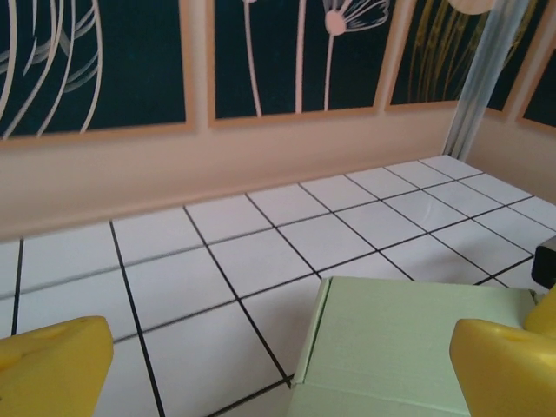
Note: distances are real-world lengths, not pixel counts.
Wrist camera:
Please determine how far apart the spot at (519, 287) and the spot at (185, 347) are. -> 394 millimeters.
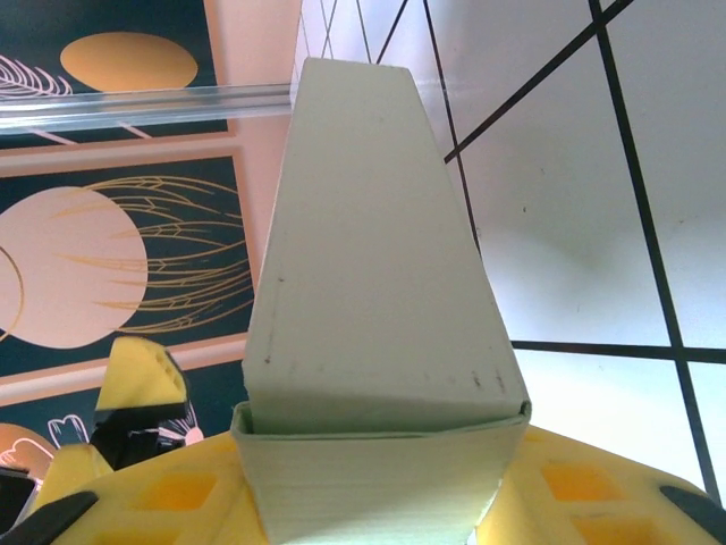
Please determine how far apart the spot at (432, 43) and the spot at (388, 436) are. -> 230 millimeters.
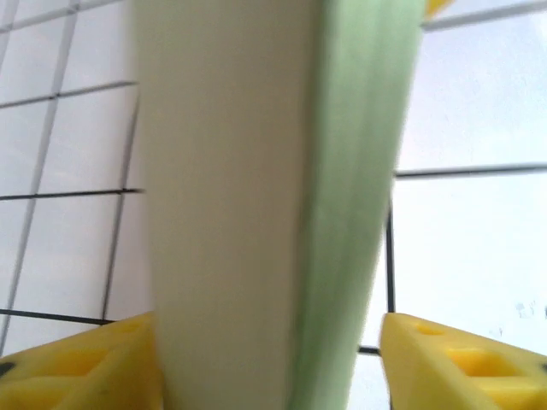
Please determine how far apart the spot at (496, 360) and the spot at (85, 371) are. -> 88 millimeters.
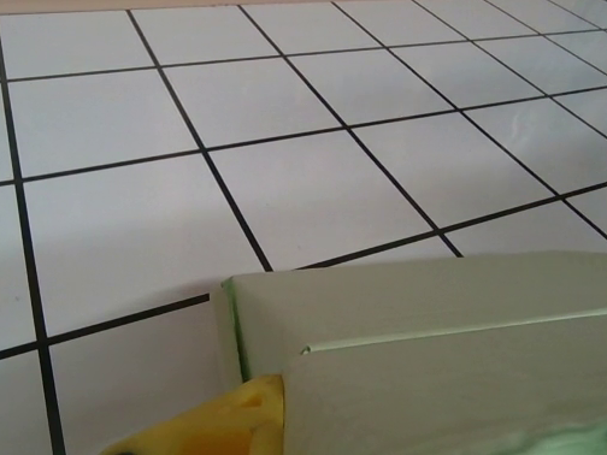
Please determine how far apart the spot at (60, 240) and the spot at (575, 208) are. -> 295 millimeters.
